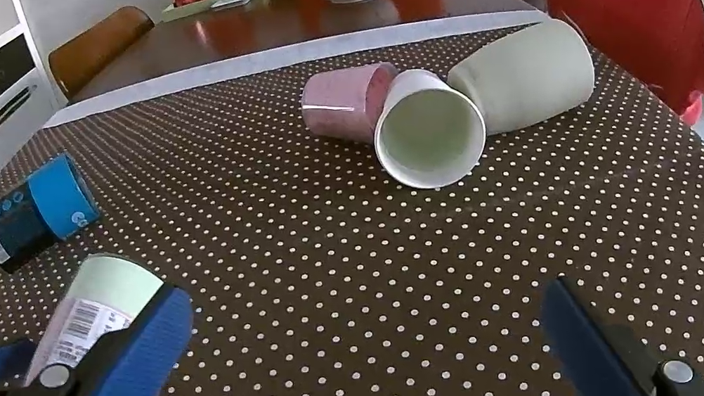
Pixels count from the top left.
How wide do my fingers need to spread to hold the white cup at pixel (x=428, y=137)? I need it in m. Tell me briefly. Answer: My estimate is 0.076 meters.
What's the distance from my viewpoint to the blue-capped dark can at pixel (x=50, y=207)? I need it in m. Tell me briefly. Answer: Roughly 0.291 meters from the viewpoint.
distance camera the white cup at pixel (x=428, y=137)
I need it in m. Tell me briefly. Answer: That's 0.317 meters.
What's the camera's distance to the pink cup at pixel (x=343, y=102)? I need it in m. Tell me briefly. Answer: Its depth is about 0.341 meters.
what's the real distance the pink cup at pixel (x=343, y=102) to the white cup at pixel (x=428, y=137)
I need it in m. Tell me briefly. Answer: That's roughly 0.075 meters.
